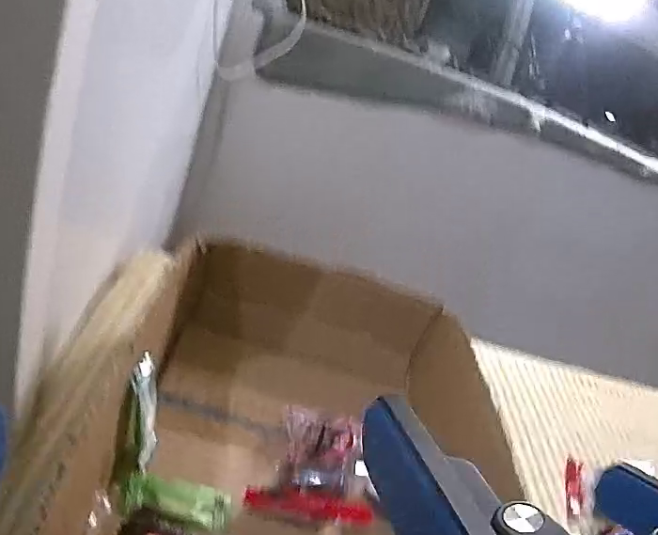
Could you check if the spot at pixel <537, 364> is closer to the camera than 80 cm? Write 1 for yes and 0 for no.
1
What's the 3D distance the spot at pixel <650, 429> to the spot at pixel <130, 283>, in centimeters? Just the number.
45.5
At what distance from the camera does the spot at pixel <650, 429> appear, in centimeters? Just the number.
44.9
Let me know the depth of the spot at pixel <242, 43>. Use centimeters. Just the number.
73.7
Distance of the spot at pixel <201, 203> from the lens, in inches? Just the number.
32.7
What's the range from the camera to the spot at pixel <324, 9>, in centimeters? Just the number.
133.0
